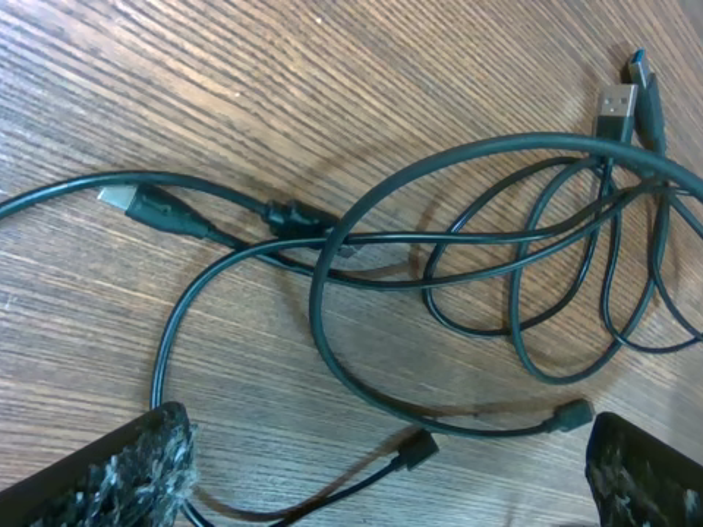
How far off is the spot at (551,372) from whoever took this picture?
23.1 cm
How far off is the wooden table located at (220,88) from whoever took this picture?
13.8 cm
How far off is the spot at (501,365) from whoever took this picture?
21.5 cm
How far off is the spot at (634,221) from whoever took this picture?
22.6 cm
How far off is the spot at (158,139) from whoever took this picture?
13.5 cm
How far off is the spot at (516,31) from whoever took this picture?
17.0 cm
